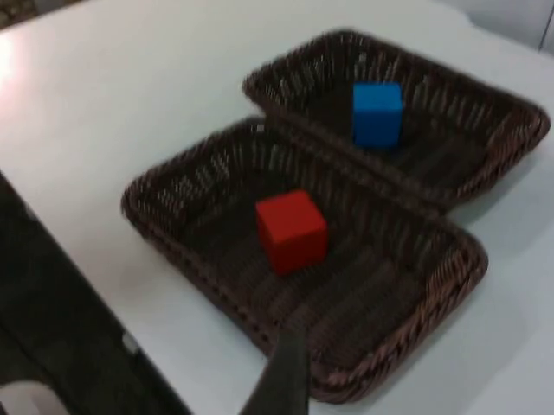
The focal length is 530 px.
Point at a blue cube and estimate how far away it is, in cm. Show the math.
Position in the image: (376, 112)
Endpoints: (377, 82), (377, 148)
Apparent size = 148 - 82 = 66 px
Physical size ≈ 7.0 cm
Distance = focal length * physical size / apparent size = 530 * 7.0 / 66 = 56.2 cm
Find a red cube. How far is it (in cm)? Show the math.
Position in the image: (292, 230)
Endpoints: (280, 195), (306, 265)
Apparent size = sqrt((306 - 280)^2 + (265 - 195)^2) = 75 px
Physical size ≈ 6.8 cm
Distance = focal length * physical size / apparent size = 530 * 6.8 / 75 = 48.1 cm
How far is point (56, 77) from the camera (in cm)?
73.9
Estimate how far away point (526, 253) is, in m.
0.50
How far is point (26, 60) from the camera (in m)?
0.78
